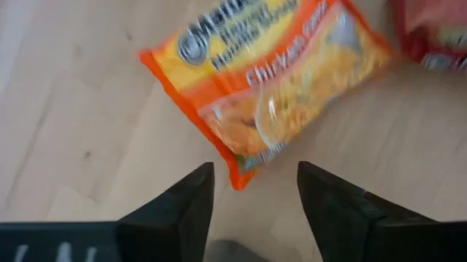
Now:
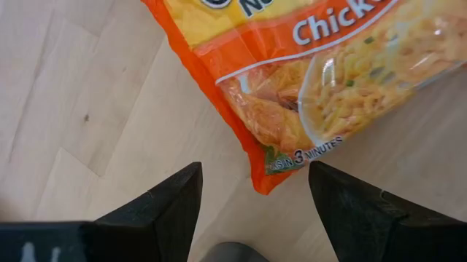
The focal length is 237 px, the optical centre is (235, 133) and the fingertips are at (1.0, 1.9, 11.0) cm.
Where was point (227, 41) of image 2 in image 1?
[203, 86]
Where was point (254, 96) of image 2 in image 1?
[226, 121]
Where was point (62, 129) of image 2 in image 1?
[64, 167]
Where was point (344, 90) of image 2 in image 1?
[282, 110]
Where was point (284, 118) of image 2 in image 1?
[247, 133]
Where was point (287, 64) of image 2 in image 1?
[244, 97]
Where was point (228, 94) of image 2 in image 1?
[208, 120]
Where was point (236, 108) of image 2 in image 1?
[214, 130]
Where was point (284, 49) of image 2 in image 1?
[242, 88]
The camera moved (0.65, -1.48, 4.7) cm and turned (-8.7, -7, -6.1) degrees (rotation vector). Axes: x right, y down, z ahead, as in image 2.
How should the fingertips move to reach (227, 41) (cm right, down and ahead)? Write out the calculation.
Same point in image 1: (203, 86)
Lens distortion: small
Without the rotation = (203, 86) rotated by (8.7, 7, 6.1) degrees = (239, 46)
Disparity in x = 239 − 227 = 12 px
Pixels from centre = 239 − 235 = 4 px
Depth = (focal length × move right − pixels from centre × move ahead) ÷ disparity = (237 × 0.65 − 4 × 4.7) ÷ 12 = (154.05 − 18.8) ÷ 12 = 135.25 ÷ 12 = 11.3 cm
Right of the camera = (x − centre x) × depth ÷ focal length = (227 − 235) × 11.3 ÷ 237 = -0.4 cm
Down from the camera = (y − centre y) × depth ÷ focal length = (41 − 133) × 11.3 ÷ 237 = -4.4 cm
From the fingertips = (right, down, depth) − fingertips = (-0.4, -4.4, 11.3) − (1.0, 1.9, 11.0) = (-1.4, -6.3, 0.3) cm
Between the fingers? no
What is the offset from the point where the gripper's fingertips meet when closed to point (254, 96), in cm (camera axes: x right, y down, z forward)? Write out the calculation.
Same point in image 1: (226, 121)
Lens distortion: small
Without the rotation = (226, 121) rotated by (8.7, 7, 6.1) degrees = (258, 85)
Disparity in y = 85 − 96 = -11 px
Pixels from centre = 85 − 133 = -48 px
Depth = (focal length × move down − pixels from centre × move ahead) ÷ disparity = (237 × (-1.48) − (-48) × 4.7) ÷ (-11) = (-350.76 − (-225.6)) ÷ (-11) = -125.16 ÷ (-11) = 11.4 cm
Right of the camera = (x − centre x) × depth ÷ focal length = (254 − 235) × 11.4 ÷ 237 = 0.9 cm
Down from the camera = (y − centre y) × depth ÷ focal length = (96 − 133) × 11.4 ÷ 237 = -1.8 cm
From the fingertips = (right, down, depth) − fingertips = (0.9, -1.8, 11.4) − (1.0, 1.9, 11.0) = (-0.1, -3.7, 0.4) cm
Between the fingers? no
